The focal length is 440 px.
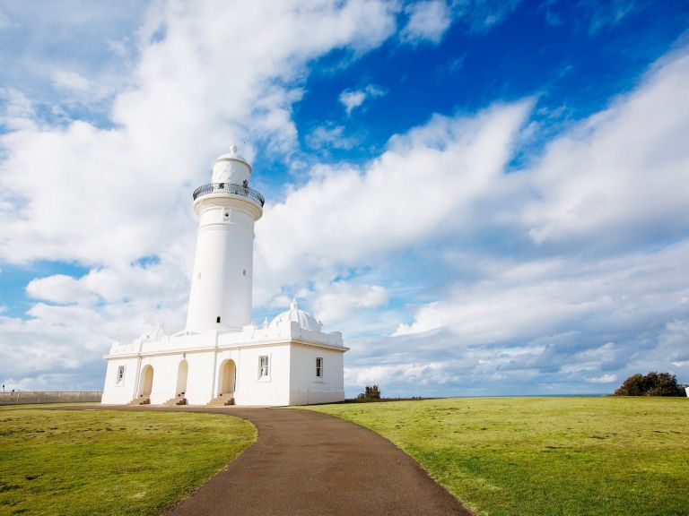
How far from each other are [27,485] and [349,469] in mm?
5601

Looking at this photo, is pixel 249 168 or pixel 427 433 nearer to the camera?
pixel 427 433

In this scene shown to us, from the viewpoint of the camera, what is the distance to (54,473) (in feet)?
27.6

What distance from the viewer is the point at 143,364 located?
33750 mm

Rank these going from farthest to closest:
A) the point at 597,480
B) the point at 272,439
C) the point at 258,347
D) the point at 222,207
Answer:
1. the point at 222,207
2. the point at 258,347
3. the point at 272,439
4. the point at 597,480

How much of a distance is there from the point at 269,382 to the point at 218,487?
20104mm

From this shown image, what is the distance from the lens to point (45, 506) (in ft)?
20.9

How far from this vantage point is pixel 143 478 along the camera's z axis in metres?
7.77

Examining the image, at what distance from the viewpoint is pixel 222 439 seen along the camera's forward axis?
480 inches

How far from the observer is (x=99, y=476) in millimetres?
8047

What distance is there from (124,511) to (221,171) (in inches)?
1242

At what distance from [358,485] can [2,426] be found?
15538 millimetres

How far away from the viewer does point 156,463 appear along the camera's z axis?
9008 millimetres

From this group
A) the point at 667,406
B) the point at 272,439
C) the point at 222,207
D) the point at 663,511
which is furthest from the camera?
the point at 222,207

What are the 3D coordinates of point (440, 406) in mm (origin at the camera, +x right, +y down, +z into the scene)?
(4345, 6752, 20109)

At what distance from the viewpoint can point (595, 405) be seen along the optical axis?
58.2ft

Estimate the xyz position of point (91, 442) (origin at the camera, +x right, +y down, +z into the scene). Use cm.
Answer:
(-691, 505, 1210)

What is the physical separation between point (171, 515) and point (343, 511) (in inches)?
90.8

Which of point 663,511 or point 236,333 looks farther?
point 236,333

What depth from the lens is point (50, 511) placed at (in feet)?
20.1

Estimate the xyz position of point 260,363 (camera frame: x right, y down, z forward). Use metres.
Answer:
(-5.22, 6.56, 27.50)

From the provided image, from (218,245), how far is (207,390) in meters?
10.5

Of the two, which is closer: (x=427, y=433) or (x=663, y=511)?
(x=663, y=511)
